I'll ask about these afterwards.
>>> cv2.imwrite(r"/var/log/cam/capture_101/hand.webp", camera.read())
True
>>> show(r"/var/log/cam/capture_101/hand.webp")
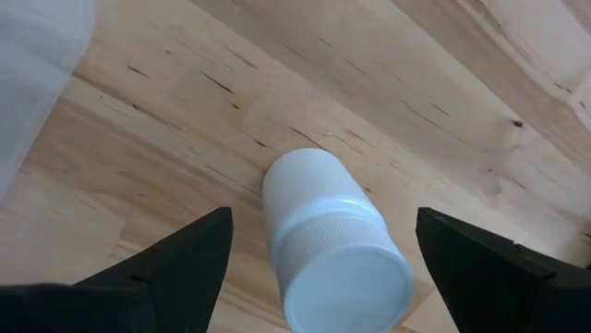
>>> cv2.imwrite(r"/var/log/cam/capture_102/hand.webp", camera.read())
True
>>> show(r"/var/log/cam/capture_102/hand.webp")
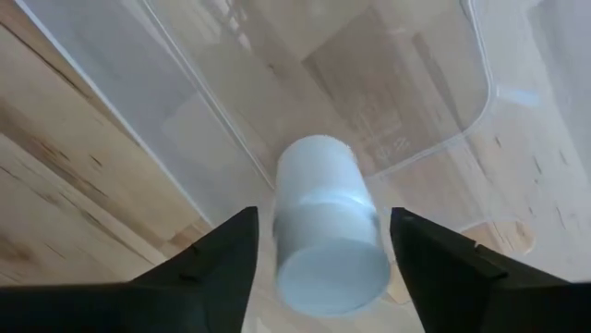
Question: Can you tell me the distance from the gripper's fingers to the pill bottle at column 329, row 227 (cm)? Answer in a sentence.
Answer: From the end effector fingertips to the pill bottle at column 329, row 227 it is 2.0 cm.

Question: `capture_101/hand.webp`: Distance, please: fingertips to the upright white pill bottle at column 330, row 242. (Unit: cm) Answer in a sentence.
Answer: From the fingertips, the distance to the upright white pill bottle at column 330, row 242 comes to 3.6 cm.

